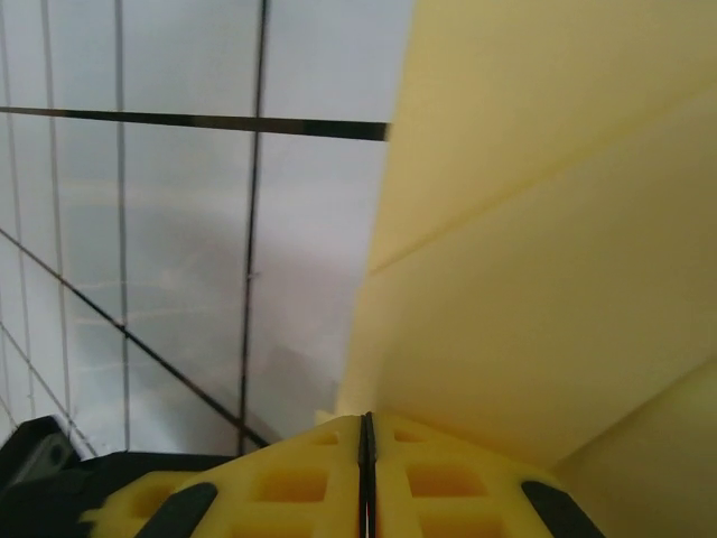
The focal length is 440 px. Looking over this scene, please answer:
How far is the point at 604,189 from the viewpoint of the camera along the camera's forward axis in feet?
0.229

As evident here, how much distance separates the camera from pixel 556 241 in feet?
0.245

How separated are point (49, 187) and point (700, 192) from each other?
32.1 centimetres

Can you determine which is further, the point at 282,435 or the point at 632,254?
the point at 282,435

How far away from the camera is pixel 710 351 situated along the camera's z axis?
0.209 ft

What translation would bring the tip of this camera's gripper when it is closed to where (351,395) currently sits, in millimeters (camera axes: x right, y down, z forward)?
(-4, -3, 20)

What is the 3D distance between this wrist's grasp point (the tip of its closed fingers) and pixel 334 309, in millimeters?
35

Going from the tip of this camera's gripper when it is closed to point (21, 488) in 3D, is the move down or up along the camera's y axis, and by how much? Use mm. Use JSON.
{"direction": "down", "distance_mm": 20}

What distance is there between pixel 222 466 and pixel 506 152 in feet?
0.235

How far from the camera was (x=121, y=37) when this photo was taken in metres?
0.181

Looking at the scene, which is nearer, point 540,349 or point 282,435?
point 540,349

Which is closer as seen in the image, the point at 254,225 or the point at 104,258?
the point at 254,225

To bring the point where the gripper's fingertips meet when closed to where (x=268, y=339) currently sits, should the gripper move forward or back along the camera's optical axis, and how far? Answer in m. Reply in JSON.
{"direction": "forward", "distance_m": 0.043}

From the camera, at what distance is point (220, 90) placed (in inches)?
5.45

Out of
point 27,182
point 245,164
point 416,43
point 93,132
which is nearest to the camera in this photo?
point 416,43

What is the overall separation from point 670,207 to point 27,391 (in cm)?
48.0

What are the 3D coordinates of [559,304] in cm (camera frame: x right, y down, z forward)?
(3.4, 0.5, 7.5)

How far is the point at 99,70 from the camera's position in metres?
0.200

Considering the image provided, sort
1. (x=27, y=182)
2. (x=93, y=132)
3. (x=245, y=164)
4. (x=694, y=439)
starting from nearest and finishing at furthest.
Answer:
(x=694, y=439)
(x=245, y=164)
(x=93, y=132)
(x=27, y=182)

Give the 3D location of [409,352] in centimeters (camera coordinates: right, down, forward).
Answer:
(1.1, 1.7, 9.8)

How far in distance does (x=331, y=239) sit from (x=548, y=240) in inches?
2.15

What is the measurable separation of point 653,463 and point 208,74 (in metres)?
0.152

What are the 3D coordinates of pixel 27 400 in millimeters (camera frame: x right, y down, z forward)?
(-295, 113, 391)

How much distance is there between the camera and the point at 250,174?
0.133 meters

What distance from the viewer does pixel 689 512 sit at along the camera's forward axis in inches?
2.67

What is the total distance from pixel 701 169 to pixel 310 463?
72 mm

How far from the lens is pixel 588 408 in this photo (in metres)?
0.074
